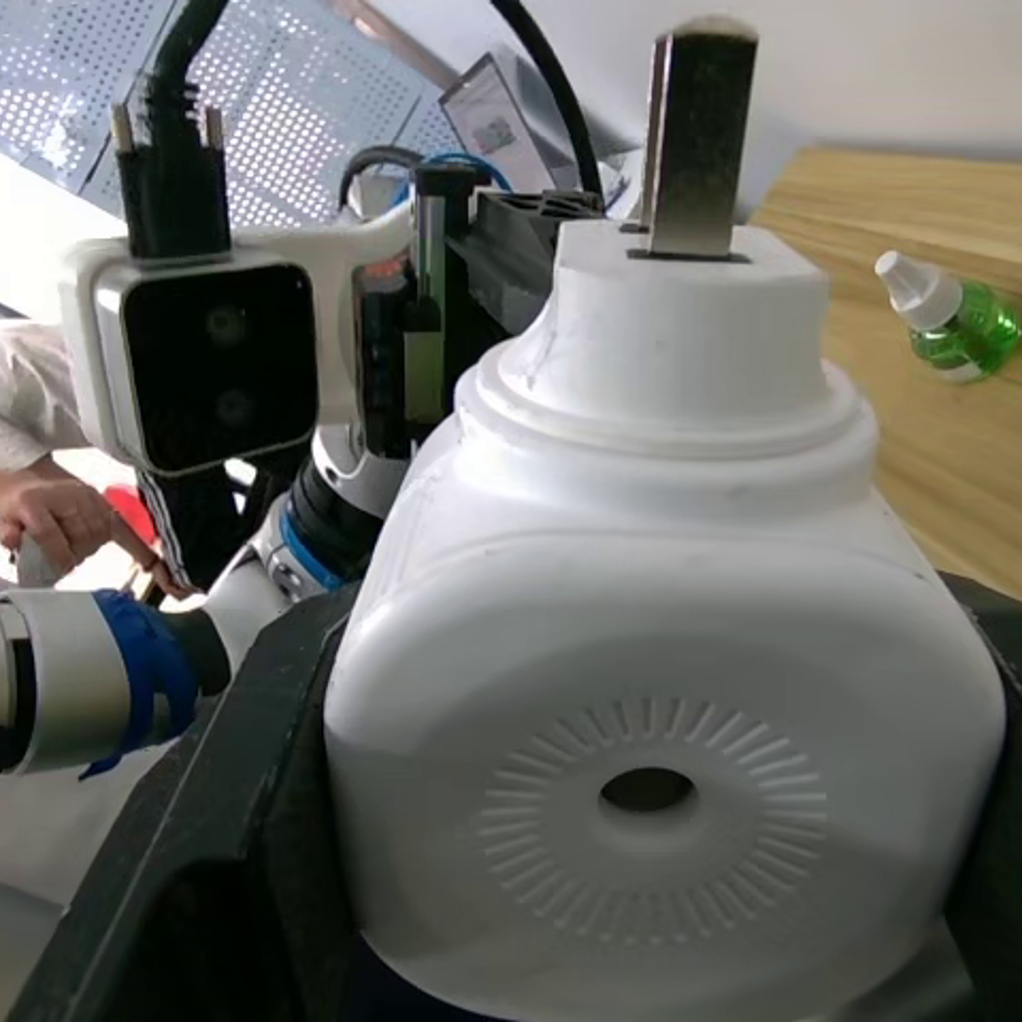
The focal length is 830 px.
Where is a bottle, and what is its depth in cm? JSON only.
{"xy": [963, 328], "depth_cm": 38.9}
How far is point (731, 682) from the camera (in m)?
0.064
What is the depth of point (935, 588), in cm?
6.5
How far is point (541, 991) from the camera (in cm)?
8.1
